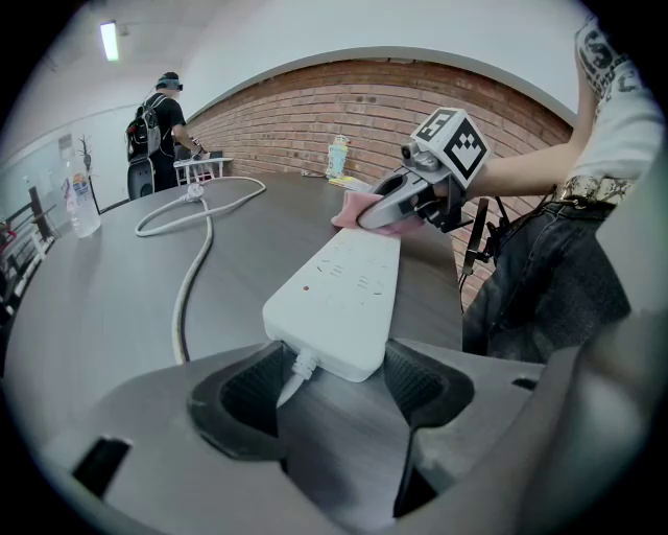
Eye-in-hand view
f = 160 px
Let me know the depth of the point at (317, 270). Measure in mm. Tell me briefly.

The camera sees the point at (317, 270) at a depth of 138 mm.

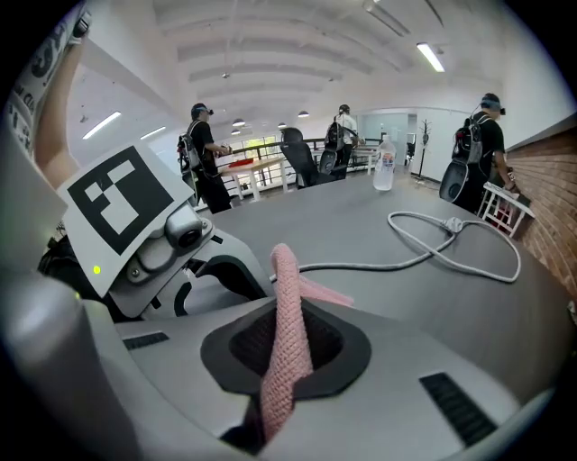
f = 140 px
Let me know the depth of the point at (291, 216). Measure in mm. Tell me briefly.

The camera sees the point at (291, 216) at a depth of 348 mm.

